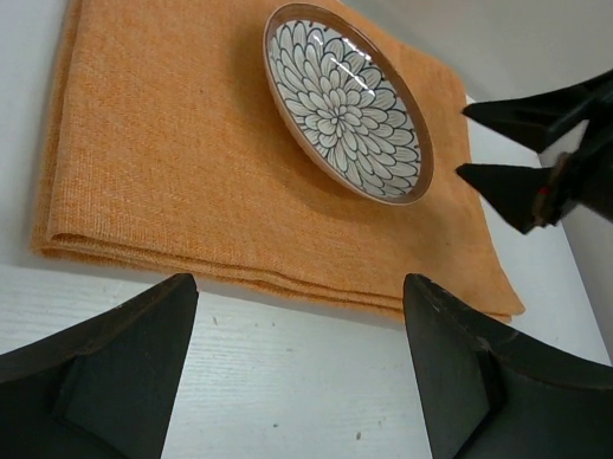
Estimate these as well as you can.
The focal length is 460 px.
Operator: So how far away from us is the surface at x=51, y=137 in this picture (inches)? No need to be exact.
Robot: 10 in.
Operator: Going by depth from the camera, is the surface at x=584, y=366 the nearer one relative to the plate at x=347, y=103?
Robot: Yes.
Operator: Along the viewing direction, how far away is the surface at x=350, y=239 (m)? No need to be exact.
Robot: 0.37 m.
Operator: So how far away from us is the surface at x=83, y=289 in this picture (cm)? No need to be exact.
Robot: 24 cm.
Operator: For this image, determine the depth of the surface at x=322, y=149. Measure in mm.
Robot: 393 mm.
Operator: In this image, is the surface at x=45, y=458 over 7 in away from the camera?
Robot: No.
